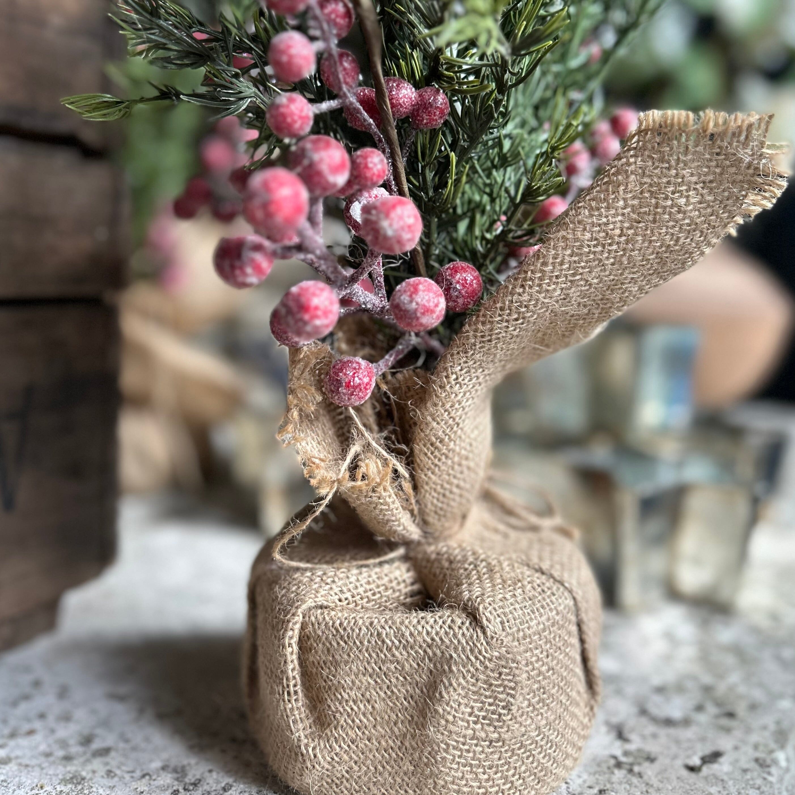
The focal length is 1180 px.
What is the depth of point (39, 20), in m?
0.385
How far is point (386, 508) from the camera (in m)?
0.323
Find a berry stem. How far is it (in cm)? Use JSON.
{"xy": [320, 255], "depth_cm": 28.0}
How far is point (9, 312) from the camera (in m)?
0.392
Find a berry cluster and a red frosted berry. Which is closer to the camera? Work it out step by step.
Berry cluster: pixel (577, 174), depth ~ 35.1 cm
Red frosted berry: pixel (276, 203), depth ~ 25.9 cm
Comparison: 25.9 < 35.1
Answer: red frosted berry
